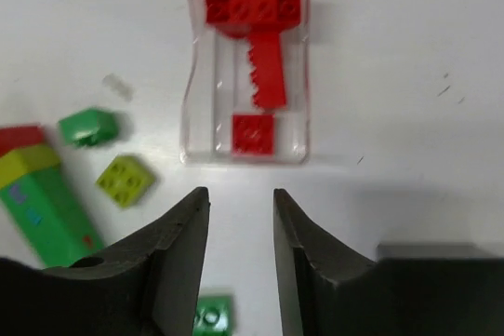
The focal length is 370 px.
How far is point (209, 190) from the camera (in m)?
0.293
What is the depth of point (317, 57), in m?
0.285
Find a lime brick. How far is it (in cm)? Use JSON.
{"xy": [23, 161], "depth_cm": 26.2}
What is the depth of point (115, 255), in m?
0.080
